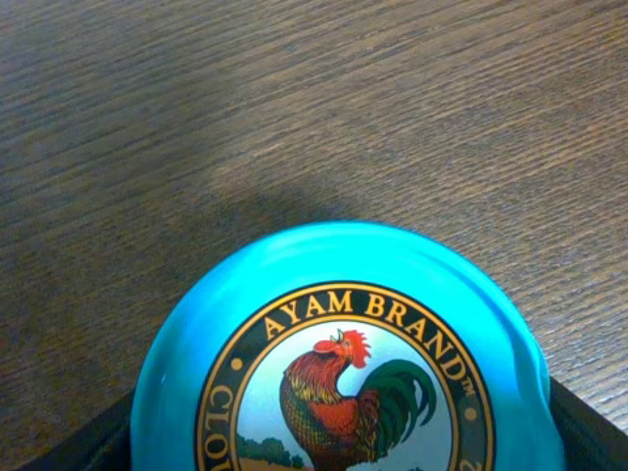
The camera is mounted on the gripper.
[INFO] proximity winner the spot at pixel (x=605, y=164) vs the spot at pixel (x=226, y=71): The spot at pixel (x=605, y=164)
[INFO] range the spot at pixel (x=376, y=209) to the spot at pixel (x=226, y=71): 62 millimetres
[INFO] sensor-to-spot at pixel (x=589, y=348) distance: 98 millimetres
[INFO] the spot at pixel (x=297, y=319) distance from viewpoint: 74 millimetres
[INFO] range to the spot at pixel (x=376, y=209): 113 millimetres
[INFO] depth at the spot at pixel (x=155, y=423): 70 millimetres
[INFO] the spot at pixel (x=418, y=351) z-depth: 71 millimetres
